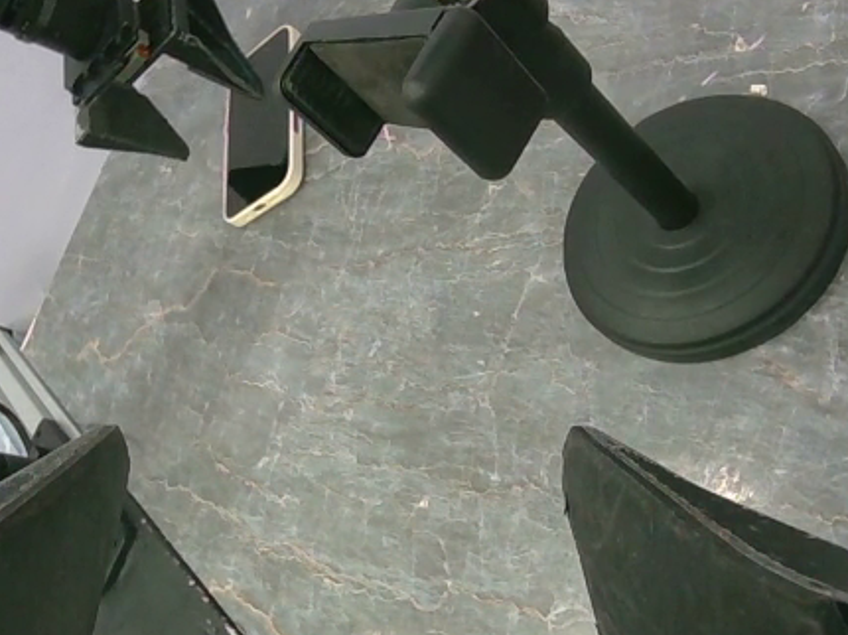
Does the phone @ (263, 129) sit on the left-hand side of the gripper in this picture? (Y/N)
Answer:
Y
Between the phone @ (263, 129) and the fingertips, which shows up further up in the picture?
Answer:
the phone @ (263, 129)
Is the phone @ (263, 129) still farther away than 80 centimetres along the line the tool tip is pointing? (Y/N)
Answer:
N
